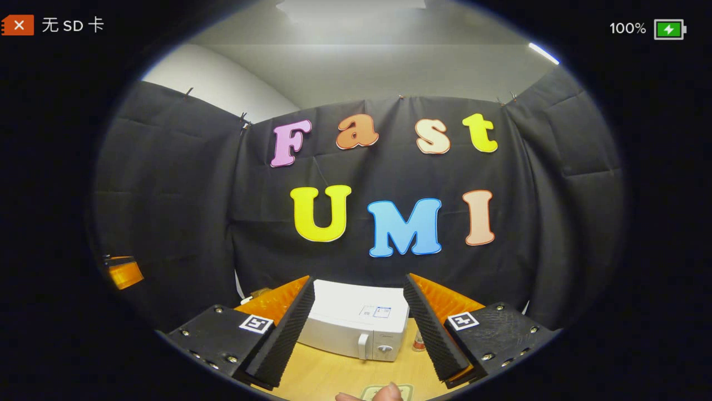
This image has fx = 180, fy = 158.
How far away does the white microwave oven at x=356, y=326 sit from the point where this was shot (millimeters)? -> 351mm from the camera.
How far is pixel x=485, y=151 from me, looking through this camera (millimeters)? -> I'd say 679mm.
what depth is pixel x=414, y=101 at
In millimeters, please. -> Around 821mm.
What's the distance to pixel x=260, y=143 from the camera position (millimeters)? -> Depth: 949mm.
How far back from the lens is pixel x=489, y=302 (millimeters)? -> Its depth is about 560mm.
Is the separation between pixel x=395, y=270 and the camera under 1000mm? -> yes
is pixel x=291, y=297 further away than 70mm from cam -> yes
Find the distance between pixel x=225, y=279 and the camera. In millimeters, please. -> 738mm, roughly.
